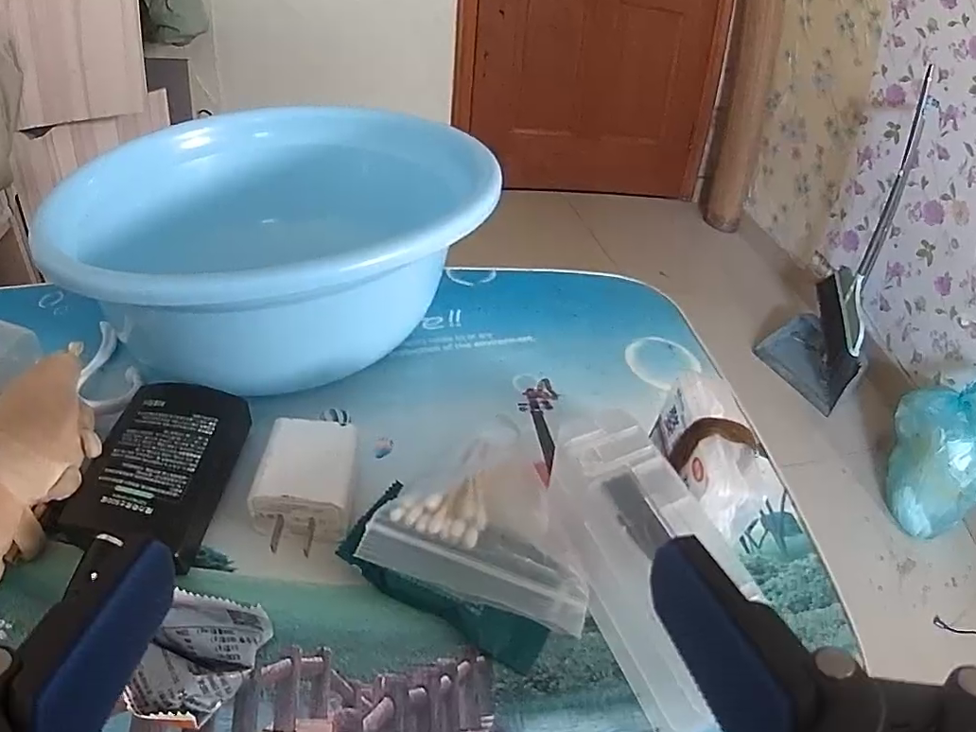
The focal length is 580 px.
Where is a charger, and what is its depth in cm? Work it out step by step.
Position in the image: (306, 472)
Opposite edges: (253, 482), (354, 493)
Apparent size = sqrt((354 - 253)^2 + (493 - 482)^2) = 102 px
Actual size: about 3.9 cm
Distance from the camera = focal length * actual size / apparent size = 580 * 3.9 / 102 = 22.2 cm
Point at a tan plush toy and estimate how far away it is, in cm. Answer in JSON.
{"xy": [33, 446], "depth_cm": 19.0}
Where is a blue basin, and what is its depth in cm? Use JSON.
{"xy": [170, 219], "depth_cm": 35.5}
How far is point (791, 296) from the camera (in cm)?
141.0
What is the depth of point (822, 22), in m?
1.090
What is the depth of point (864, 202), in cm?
110.5
